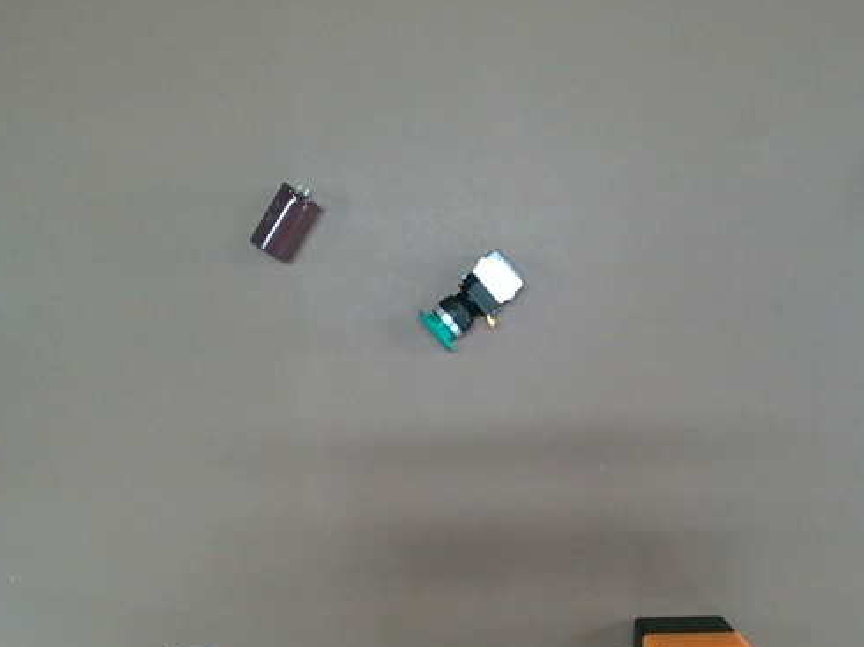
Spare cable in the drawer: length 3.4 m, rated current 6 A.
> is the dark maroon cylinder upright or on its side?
It's lying on its side.
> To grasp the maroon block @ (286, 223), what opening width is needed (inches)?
1.3in
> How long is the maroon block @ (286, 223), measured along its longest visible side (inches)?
2.1in
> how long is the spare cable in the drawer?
The spare cable is 3.4 m long.
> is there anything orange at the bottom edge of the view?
Yes, an orange and black object pokes in at the bottom right.
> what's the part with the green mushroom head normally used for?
Pressing to switch a circuit
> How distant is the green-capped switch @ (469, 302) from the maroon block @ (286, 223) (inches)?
5.8in
